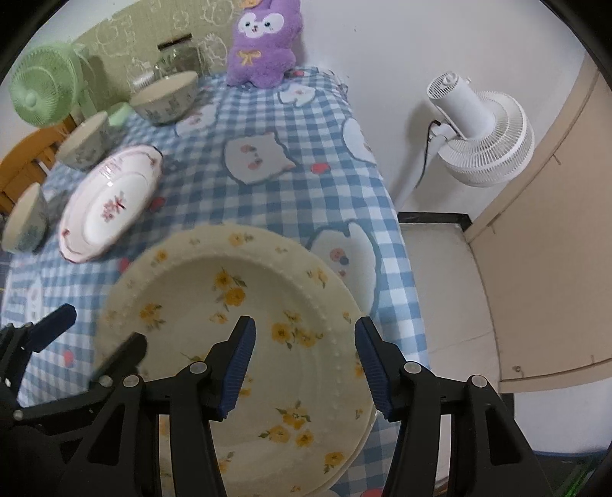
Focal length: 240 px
Estimate how far from the lens the point at column 447, row 248 is. Roughly is fine. Tell me briefly.
=> Roughly 104 cm.
From where this photo was taken, how far away is the point at column 182, row 255? Roughly is fine. Tell me briefly.
=> 15 cm from the camera.
please estimate depth for the point at column 407, row 255
Roughly is fine. Tell me briefly.
=> Somewhere near 21 cm.
Estimate the camera's range to the point at column 378, row 105. Roughly is fine. Tell me briefly.
=> Close to 51 cm.
is the point at column 134, row 183 nearer to camera compared to the point at column 377, row 126
True or false?
=> True
